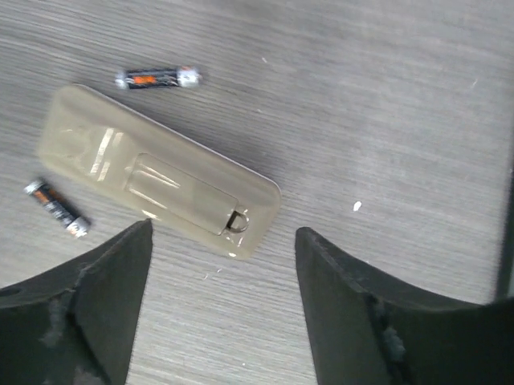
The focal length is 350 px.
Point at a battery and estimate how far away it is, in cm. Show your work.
Location: (50, 200)
Edge pixels: (31, 183), (86, 232)
Span in pixels = √((86 - 31)² + (232 - 183)²) = 74 px
True span ≈ 4.2 cm
Distance = focal length × true span / span in pixels = 350 × 4.2 / 74 = 19.9 cm
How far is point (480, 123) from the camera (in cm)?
18.1
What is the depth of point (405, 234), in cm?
20.3
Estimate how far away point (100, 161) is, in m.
0.184
